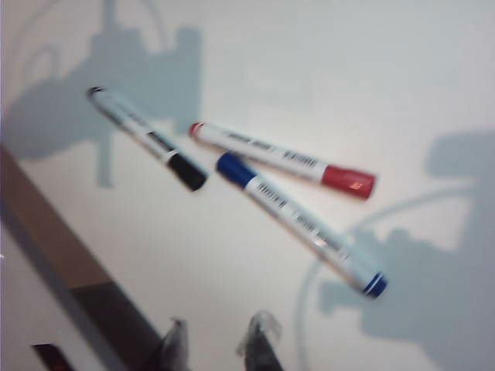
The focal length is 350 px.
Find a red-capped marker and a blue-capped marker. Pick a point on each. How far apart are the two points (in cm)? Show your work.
Red-capped marker: at (354, 182), depth: about 22.4 cm
Blue-capped marker: at (365, 277), depth: about 22.0 cm
Gap in the image plane: about 6.0 cm
Depth gap = 22.4 - 22.0 = 0.4 cm
Straight-line distance = sqrt(gap in the image plane^2 + depth gap^2) = sqrt(6.0^2 + 0.4^2) = 6.0 cm
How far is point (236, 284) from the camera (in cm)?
27.1
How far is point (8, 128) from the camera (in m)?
0.388
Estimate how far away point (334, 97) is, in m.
0.245
